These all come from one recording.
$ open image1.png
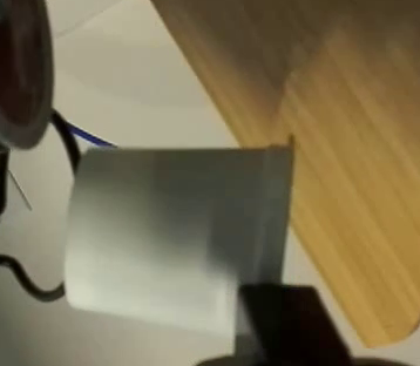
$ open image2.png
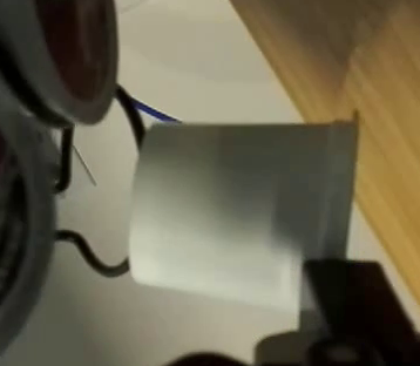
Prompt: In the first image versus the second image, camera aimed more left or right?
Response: Right

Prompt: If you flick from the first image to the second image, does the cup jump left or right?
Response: Right

